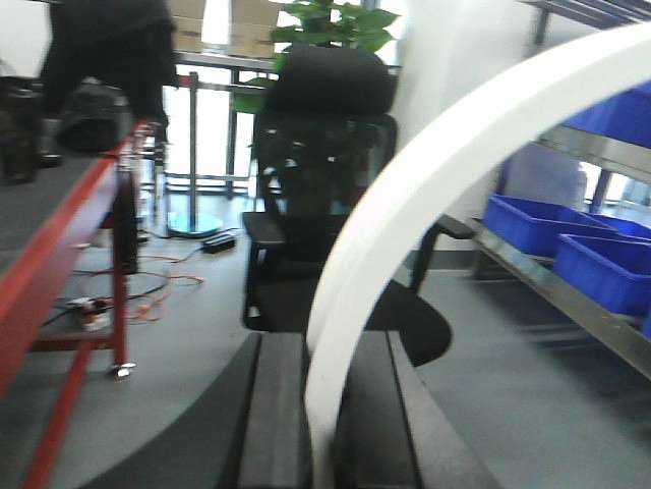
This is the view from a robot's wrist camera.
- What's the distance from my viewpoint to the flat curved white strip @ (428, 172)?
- 0.08 m
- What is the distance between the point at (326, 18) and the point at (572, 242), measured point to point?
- 1.53 m
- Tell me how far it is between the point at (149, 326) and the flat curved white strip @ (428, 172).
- 1.97 m
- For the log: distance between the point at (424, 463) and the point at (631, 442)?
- 1.93 m
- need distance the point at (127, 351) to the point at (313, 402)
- 1.83 m
